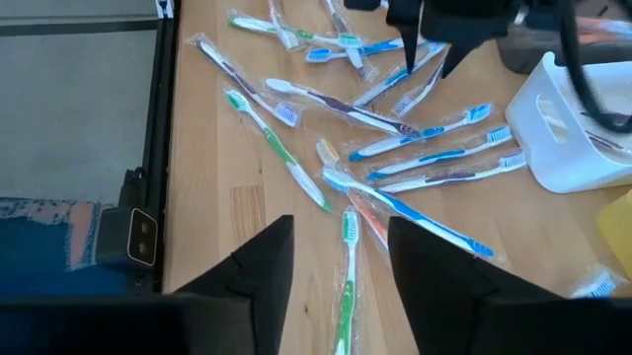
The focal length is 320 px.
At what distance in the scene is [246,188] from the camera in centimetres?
33.3

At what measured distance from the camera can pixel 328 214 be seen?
1.066 ft

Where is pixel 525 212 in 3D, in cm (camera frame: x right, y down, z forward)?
(22.5, 3.9, 33.9)

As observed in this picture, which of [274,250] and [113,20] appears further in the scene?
[113,20]

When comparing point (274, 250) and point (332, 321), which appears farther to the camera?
point (332, 321)

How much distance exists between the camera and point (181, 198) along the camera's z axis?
326mm

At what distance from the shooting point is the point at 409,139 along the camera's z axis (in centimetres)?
36.2

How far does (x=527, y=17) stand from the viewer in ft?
0.83

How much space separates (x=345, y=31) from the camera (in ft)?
1.43

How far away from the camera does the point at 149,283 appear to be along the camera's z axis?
0.28m

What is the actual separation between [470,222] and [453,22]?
199 mm

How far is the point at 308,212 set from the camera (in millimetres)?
325

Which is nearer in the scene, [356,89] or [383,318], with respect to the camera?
[383,318]

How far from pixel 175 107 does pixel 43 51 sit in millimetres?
1579

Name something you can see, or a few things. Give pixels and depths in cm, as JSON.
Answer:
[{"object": "green-and-white wrapped brush", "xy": [347, 298], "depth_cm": 29.1}]

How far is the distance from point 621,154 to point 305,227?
14.81 inches

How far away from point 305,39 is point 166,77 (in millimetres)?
181

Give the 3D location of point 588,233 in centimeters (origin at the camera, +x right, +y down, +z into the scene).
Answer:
(28.6, 6.0, 33.2)
